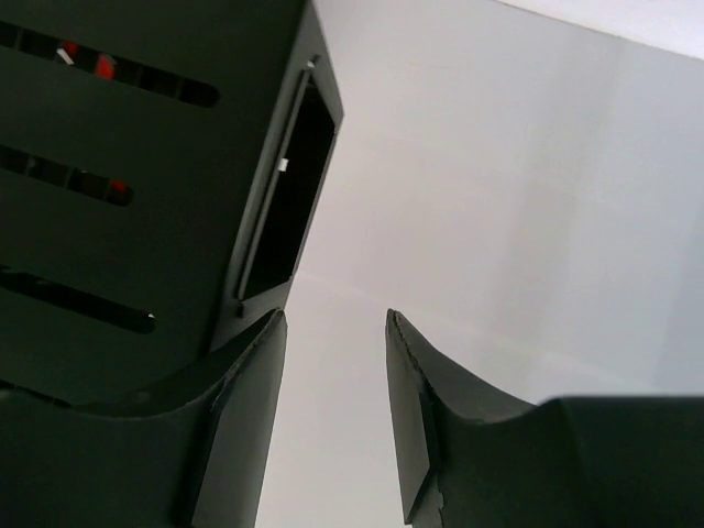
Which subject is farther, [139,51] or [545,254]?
[545,254]

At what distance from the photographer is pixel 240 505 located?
0.09m

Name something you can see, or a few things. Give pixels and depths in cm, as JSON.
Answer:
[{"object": "black organizer box", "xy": [132, 220], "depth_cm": 11.5}]

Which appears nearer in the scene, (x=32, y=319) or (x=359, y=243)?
(x=32, y=319)

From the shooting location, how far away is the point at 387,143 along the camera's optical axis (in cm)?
49.6

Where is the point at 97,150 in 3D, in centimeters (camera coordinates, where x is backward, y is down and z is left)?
(-11.4, -3.2, 6.8)

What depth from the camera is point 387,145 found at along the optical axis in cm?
49.6

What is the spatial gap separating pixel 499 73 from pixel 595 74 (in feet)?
0.36

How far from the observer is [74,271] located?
116mm

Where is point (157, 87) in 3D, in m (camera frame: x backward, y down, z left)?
(-0.113, -0.049, 0.052)

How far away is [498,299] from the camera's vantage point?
480 mm

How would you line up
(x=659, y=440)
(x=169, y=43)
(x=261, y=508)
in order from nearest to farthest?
(x=659, y=440)
(x=169, y=43)
(x=261, y=508)

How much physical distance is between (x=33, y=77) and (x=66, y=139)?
1.8 cm

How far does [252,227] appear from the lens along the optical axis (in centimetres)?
12.1

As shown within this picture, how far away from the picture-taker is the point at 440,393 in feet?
0.26

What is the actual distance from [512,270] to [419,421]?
44.0cm

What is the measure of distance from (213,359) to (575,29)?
0.58 m

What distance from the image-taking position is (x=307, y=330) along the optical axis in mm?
484
